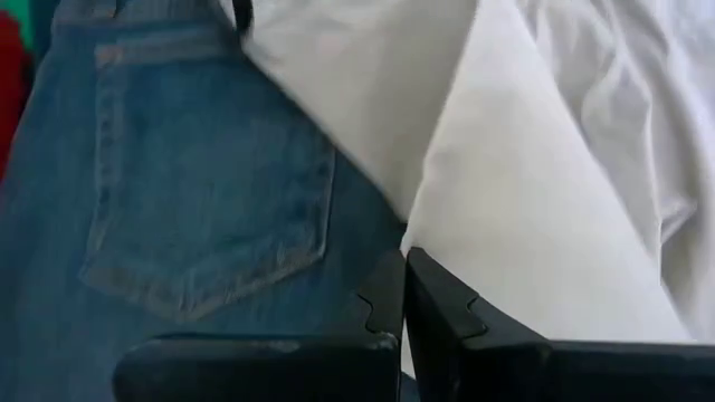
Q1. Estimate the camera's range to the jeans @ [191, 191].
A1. 18.5 centimetres

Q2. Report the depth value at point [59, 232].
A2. 18.4 centimetres

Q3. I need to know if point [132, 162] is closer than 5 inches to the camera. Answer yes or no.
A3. No

